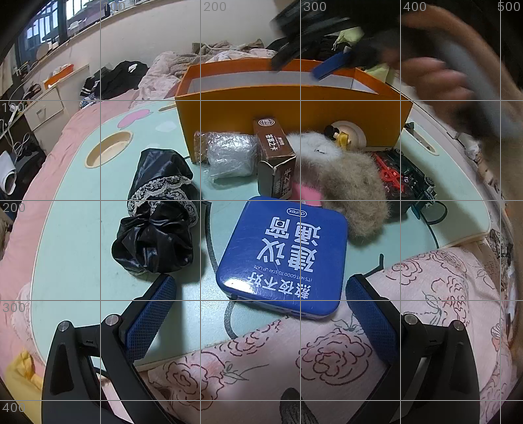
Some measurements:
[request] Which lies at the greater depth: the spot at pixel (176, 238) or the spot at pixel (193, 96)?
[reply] My answer is the spot at pixel (193, 96).
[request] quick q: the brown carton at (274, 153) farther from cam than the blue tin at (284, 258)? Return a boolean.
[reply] true
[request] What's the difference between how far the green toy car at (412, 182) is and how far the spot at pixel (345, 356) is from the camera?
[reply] Approximately 64 millimeters.
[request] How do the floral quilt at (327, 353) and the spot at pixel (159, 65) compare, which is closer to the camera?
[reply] I'd say the floral quilt at (327, 353).
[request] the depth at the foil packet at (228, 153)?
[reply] It's about 142 millimeters away.
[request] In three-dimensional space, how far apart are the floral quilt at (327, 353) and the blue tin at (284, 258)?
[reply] approx 56 millimeters
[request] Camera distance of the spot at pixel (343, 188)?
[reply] Somewhere near 113 millimeters.
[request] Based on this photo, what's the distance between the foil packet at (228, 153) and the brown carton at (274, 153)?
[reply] About 37 millimeters.
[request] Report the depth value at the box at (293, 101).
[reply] The box at (293, 101) sits about 141 millimeters away.
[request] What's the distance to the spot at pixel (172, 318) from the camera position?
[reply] Maybe 100 millimeters.
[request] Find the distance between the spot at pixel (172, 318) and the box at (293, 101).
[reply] Close to 174 millimeters.
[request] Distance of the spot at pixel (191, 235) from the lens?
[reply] 123 millimeters or so.
